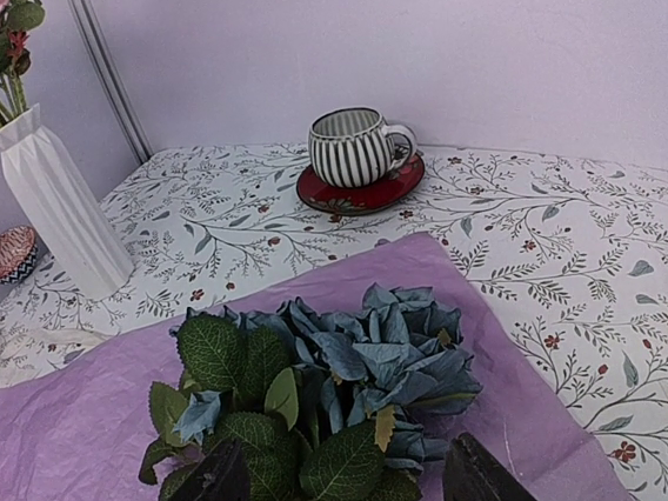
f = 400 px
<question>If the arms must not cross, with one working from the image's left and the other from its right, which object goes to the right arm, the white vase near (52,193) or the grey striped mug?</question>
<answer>the grey striped mug</answer>
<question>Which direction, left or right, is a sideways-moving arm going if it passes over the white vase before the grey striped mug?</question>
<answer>right</answer>
